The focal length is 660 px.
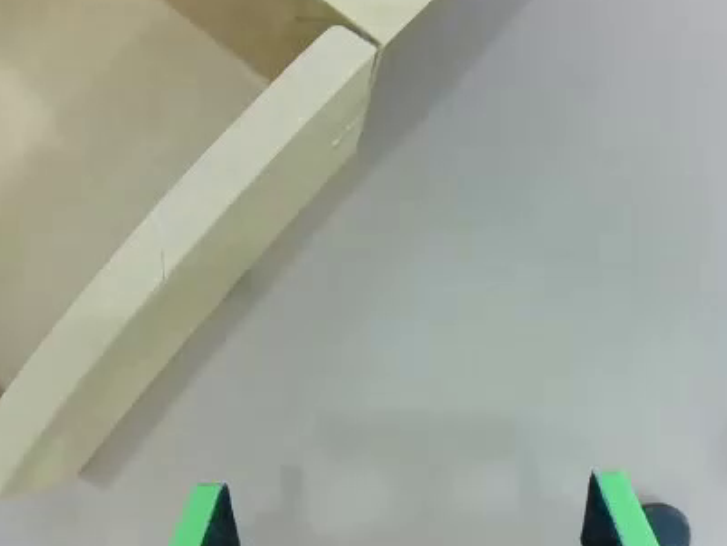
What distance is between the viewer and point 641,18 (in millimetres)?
311

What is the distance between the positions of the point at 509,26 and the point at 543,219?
0.099 meters

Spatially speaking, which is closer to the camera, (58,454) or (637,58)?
(58,454)

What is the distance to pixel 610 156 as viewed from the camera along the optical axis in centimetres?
29.1

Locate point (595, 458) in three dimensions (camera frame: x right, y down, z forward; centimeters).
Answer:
(10.0, 7.9, 26.3)

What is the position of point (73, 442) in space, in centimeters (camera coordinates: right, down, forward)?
(-9.9, 5.6, 20.3)

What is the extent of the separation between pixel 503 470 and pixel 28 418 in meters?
0.183

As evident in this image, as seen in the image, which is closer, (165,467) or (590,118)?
(165,467)

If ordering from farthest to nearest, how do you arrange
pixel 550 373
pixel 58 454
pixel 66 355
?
pixel 550 373, pixel 58 454, pixel 66 355

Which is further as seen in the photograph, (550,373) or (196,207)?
(550,373)

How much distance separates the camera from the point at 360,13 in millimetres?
199

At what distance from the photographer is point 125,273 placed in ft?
0.568

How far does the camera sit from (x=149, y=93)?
27.5 centimetres

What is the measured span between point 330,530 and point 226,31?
21.3 centimetres

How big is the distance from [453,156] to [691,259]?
0.409 feet

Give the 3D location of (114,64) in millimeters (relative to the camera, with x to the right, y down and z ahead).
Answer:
(-114, -96, 277)

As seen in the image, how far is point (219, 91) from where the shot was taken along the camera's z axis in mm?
278

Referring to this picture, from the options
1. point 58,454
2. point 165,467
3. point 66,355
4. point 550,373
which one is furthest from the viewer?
point 550,373

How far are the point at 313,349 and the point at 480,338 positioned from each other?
2.71 inches

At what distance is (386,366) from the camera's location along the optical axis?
26.3cm

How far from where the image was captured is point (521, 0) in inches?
11.98

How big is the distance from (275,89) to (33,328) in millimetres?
148

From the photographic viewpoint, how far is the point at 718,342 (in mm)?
279
